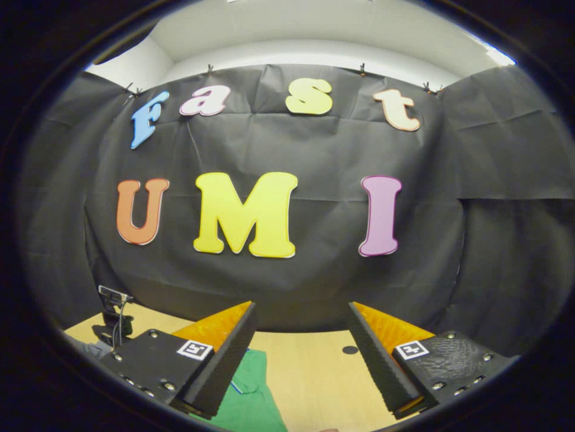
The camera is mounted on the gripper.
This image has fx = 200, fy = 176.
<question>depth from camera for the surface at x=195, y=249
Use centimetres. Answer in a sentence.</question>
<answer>Measured from the camera, the surface at x=195, y=249 is 62.9 centimetres away.</answer>
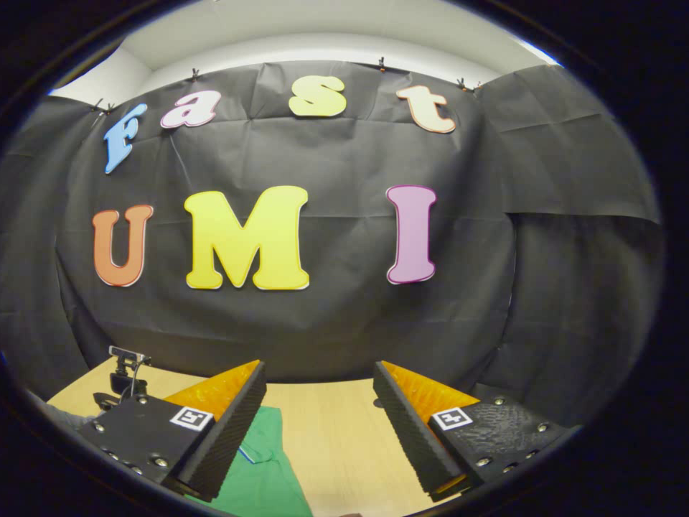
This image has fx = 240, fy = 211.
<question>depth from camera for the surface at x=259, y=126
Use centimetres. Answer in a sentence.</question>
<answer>Measured from the camera, the surface at x=259, y=126 is 60.6 centimetres away.</answer>
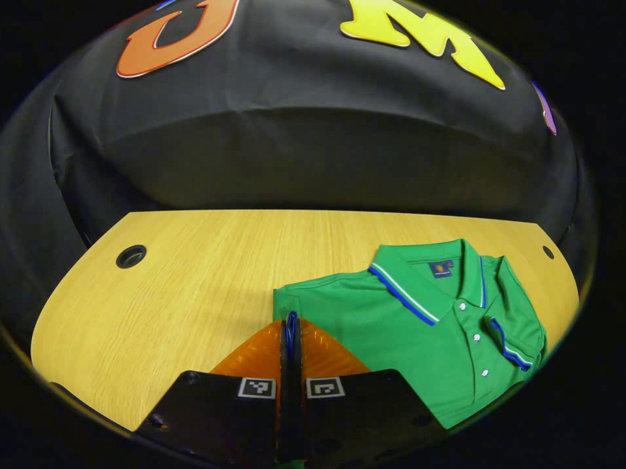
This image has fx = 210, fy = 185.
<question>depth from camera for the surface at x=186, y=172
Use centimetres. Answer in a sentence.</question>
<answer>Measured from the camera, the surface at x=186, y=172 is 28.6 centimetres away.</answer>
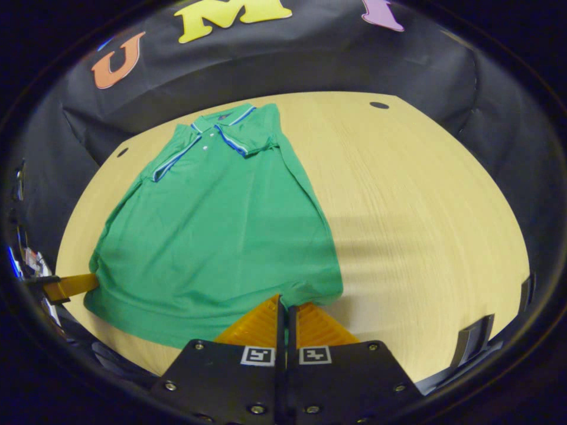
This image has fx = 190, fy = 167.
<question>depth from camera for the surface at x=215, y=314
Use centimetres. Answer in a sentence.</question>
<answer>Measured from the camera, the surface at x=215, y=314 is 15.3 centimetres away.</answer>
